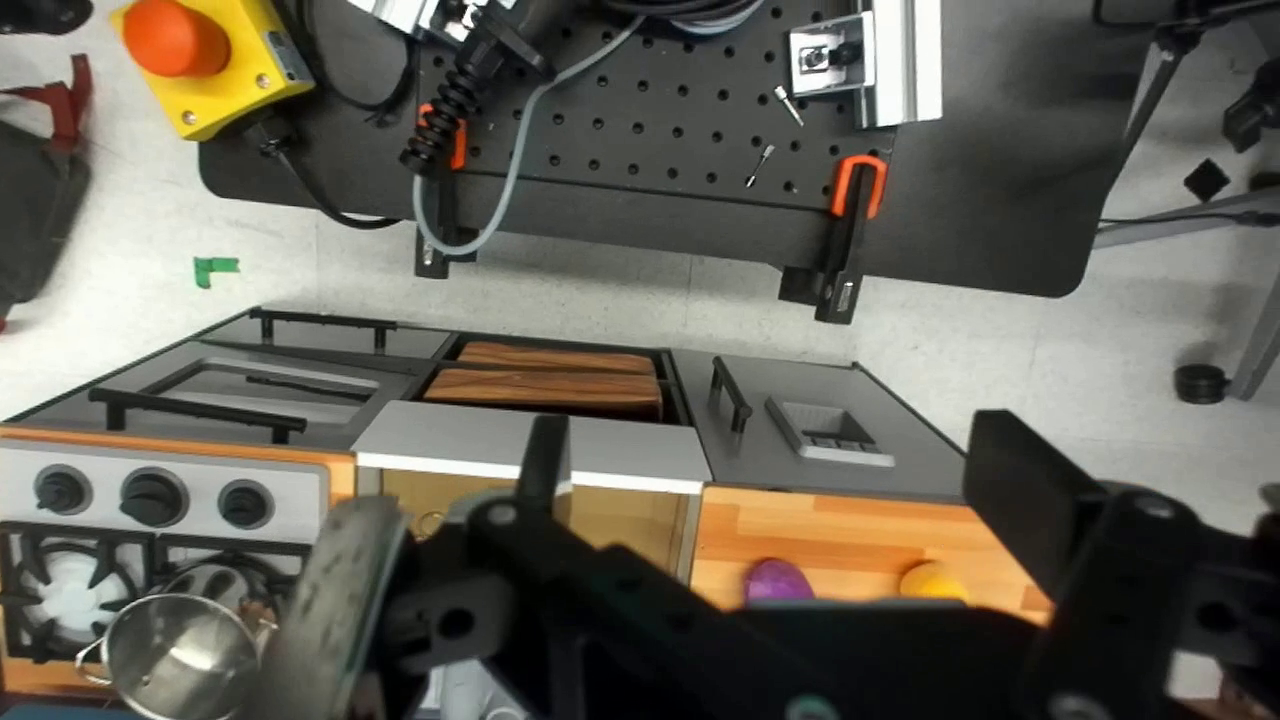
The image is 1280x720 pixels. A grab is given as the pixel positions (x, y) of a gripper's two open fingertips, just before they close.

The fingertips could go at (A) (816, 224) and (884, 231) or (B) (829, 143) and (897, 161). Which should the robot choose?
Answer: A

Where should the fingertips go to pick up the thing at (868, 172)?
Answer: [[814, 234], [869, 242]]

